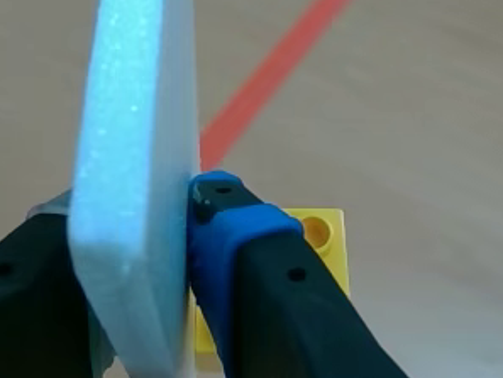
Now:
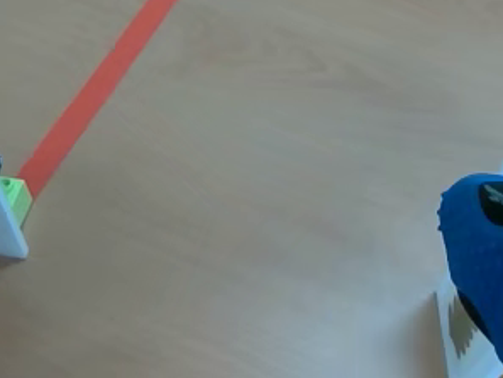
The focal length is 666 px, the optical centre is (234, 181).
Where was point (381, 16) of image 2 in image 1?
[498, 183]
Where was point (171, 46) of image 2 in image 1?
hidden
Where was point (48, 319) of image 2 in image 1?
out of view
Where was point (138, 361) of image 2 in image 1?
out of view
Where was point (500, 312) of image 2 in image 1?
on the gripper
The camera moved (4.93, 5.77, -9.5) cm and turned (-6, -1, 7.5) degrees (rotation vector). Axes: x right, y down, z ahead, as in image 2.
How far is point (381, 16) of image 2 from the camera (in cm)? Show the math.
In image 1: (498, 183)
Lens distortion: small
Corrected for the turn = (498, 183) rotated by (6, 1, -7.5) degrees = (507, 77)
Disparity in x = 507 - 381 = 126 px
Pixels from centre = 507 - 234 = 273 px
Depth = (focal length · move right - pixels from centre · move ahead) / disparity = (666 · 4.93 - 273 · (-9.5)) / 126 = (3283.38 - (-2593.5)) / 126 = 5876.88 / 126 = 46.6 cm
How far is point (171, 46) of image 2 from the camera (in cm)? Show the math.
In image 1: hidden, so can't triangulate
Estimated depth ≈ 45.0 cm
